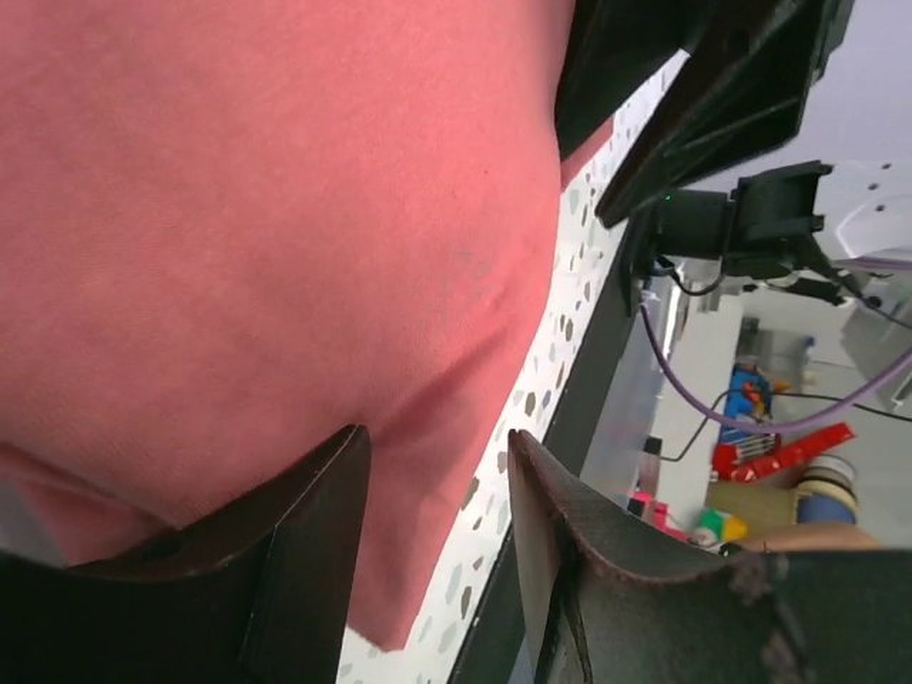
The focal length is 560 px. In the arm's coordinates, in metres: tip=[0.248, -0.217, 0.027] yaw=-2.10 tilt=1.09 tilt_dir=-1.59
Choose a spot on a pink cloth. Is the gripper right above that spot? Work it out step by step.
Pink cloth: at (280, 210)
Where the gripper would land: (377, 419)
Error right in the picture ≈ -0.021 m
Error up in the picture ≈ 0.060 m
Picture right, in the arm's axes = (cos(yaw), sin(yaw)) = (cos(-2.10), sin(-2.10)) = (-0.505, -0.863)
Picture up, in the arm's axes = (-sin(yaw), cos(yaw)) = (0.863, -0.505)
Move = error right × picture right + error up × picture up = -0.021 × (-0.505, -0.863) + 0.060 × (0.863, -0.505) = (0.062, -0.012) m
Target = tip + move = (0.248, -0.217) + (0.062, -0.012) = (0.310, -0.229) m
Distance to move = √(0.062² + (-0.012)²) = 0.063 m
Lined up (within 0.02 m)? 0.063 ≥ 0.02, so no
